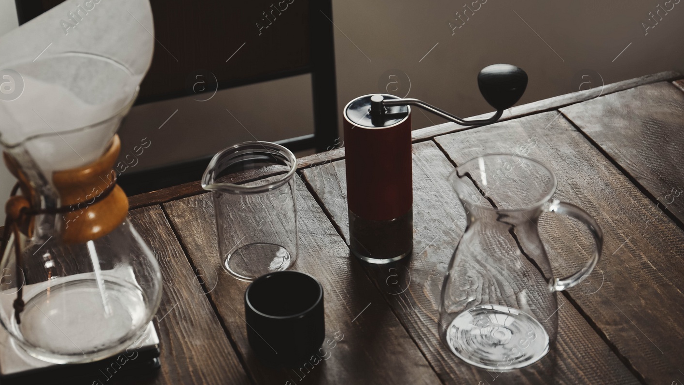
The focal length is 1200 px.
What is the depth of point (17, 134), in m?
0.759
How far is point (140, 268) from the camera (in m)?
0.861
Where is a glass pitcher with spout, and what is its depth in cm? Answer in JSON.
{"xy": [71, 214], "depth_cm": 81.9}
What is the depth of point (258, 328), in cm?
90.4
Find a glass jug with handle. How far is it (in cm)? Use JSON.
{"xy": [505, 265], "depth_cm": 88.1}
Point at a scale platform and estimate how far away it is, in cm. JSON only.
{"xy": [18, 369], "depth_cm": 88.4}
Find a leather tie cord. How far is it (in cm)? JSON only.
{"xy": [17, 233], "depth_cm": 83.4}
